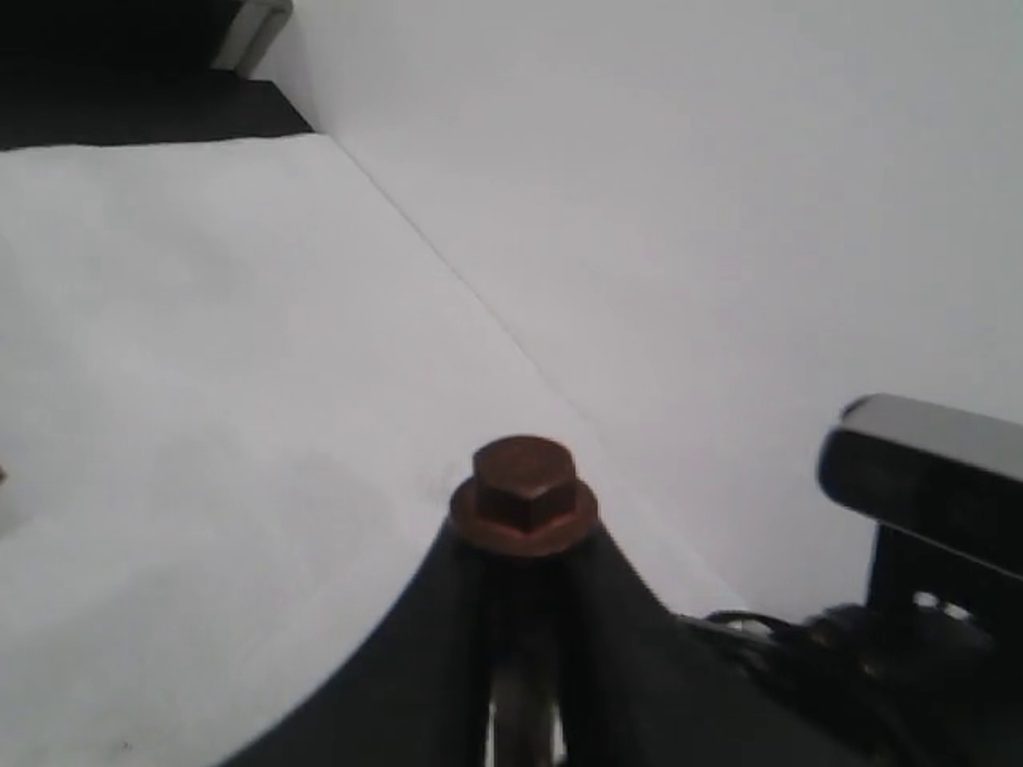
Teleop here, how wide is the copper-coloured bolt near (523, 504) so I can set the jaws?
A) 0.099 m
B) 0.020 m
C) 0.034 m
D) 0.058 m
B) 0.020 m
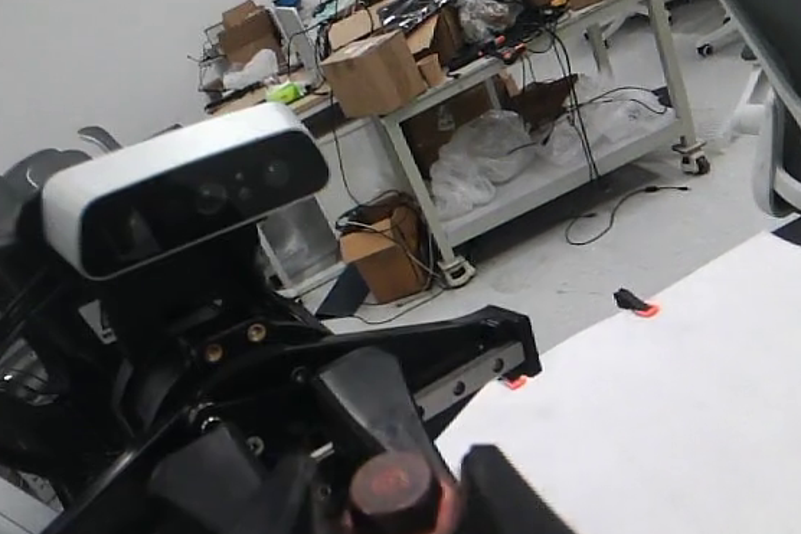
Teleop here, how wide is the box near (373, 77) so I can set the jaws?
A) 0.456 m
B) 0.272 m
B) 0.272 m
